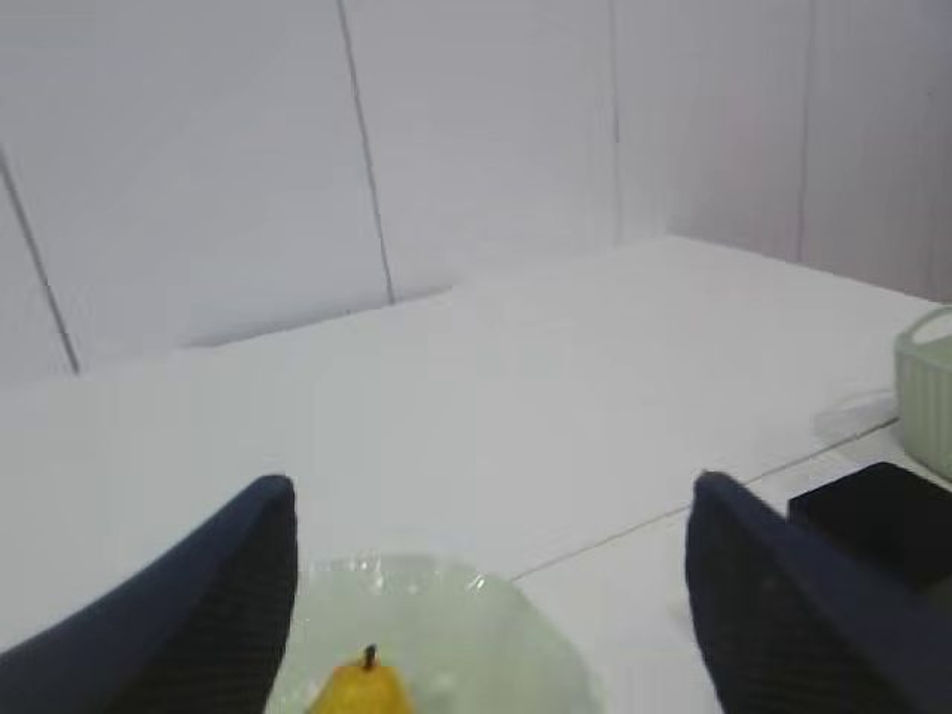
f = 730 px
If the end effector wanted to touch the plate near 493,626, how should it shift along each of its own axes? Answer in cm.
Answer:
0.5 centimetres to the right, 22.5 centimetres down and 22.0 centimetres forward
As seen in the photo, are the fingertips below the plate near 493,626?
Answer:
no
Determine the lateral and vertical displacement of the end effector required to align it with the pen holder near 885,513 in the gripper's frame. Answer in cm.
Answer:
19.9 centimetres to the right and 14.3 centimetres down
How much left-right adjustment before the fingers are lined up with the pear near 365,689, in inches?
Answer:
2.0 inches to the left
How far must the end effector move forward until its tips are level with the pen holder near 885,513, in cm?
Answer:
about 21.0 centimetres
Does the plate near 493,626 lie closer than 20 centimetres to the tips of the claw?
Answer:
no
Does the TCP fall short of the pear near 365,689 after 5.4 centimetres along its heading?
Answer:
yes
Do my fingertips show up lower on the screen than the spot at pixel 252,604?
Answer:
no
